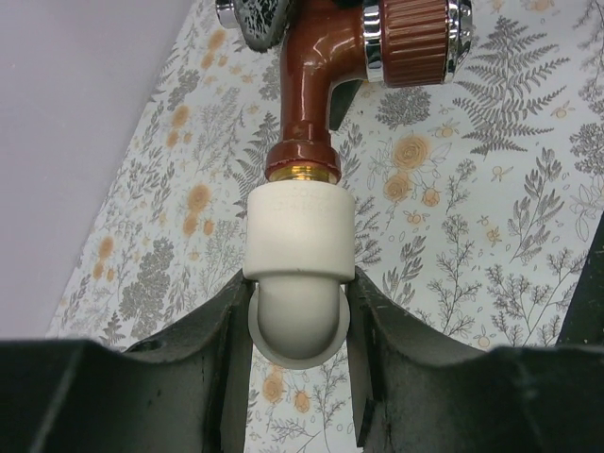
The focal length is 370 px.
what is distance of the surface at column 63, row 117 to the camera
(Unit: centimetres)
59.5
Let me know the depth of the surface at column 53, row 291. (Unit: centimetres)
65.4
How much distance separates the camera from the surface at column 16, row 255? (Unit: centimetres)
59.5
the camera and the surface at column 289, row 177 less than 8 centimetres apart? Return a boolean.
false
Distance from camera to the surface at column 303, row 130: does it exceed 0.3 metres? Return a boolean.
false
